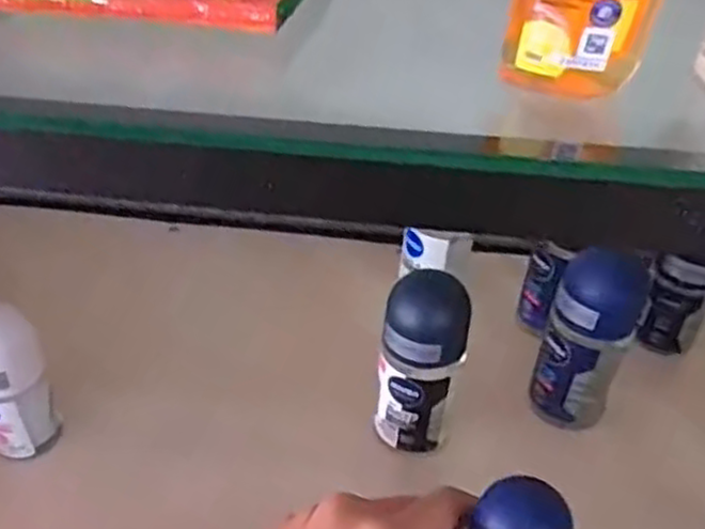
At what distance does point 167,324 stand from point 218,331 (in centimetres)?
5.0

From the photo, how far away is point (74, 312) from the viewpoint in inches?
23.98

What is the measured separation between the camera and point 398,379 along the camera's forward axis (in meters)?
0.36

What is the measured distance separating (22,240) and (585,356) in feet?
1.32

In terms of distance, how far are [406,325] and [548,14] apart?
171 mm

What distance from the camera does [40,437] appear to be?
1.219ft

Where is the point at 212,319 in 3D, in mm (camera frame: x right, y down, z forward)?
(-128, 50, 683)

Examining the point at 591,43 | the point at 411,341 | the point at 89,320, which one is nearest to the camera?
the point at 591,43

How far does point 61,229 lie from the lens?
22.52 inches

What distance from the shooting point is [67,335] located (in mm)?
614

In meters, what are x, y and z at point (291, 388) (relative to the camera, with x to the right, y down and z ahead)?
(-0.060, 0.120, 0.728)

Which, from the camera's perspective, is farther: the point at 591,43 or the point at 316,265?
the point at 316,265

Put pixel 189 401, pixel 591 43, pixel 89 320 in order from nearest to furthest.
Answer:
pixel 591 43 < pixel 89 320 < pixel 189 401

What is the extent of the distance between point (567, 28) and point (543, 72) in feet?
0.04

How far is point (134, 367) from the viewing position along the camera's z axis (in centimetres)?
65.6

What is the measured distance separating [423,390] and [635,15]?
203mm

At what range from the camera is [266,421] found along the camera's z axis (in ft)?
2.37

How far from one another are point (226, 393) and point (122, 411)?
9.9 cm

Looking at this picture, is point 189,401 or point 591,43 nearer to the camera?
point 591,43

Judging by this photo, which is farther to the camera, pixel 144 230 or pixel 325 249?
pixel 325 249

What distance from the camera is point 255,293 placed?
0.70m

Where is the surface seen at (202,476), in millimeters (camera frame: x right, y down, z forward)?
(-142, 200, 703)

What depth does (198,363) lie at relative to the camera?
0.69 metres
